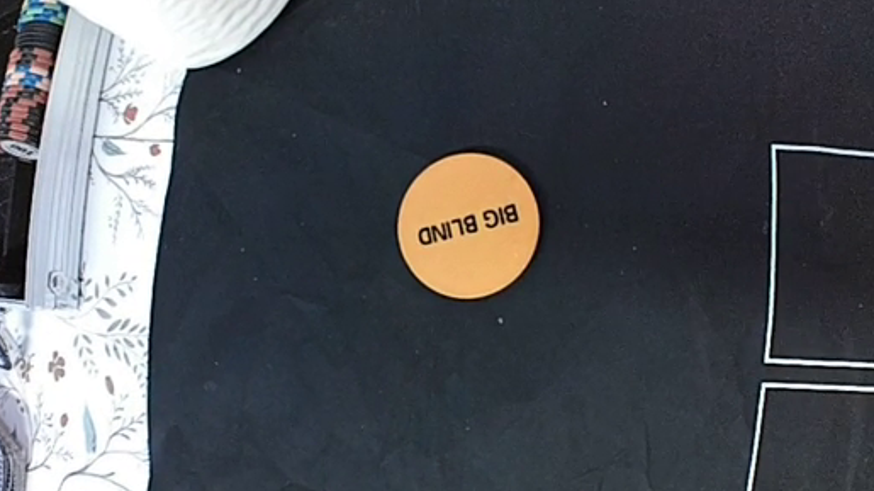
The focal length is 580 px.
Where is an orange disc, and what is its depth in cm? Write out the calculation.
Pixel: (467, 218)
Endpoints: (468, 153), (468, 298)
Size in pixels = 298 - 153 = 145 px
Actual size: about 4.9 cm
Distance from the camera = focal length * actual size / size in pixels = 580 * 4.9 / 145 = 19.6 cm
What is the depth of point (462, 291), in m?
0.19
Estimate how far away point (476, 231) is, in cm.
19.2
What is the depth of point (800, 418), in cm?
15.9
